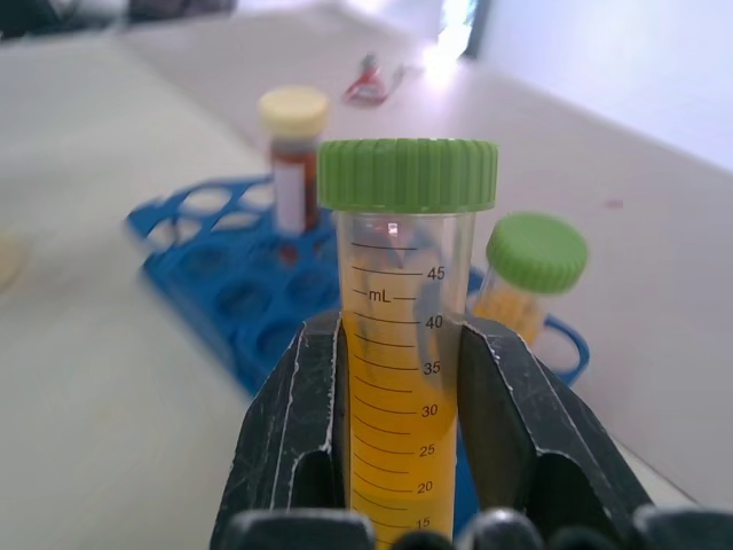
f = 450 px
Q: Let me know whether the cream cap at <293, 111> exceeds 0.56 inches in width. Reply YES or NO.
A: YES.
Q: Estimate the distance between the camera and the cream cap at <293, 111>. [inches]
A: 8.7 inches.
